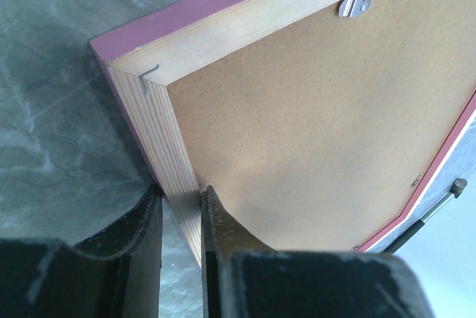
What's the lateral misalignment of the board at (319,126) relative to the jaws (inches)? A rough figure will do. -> right: 3 inches
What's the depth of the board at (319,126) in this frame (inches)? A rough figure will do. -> approx. 7 inches
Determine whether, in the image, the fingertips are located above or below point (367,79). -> below
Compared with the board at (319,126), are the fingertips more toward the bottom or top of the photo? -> bottom
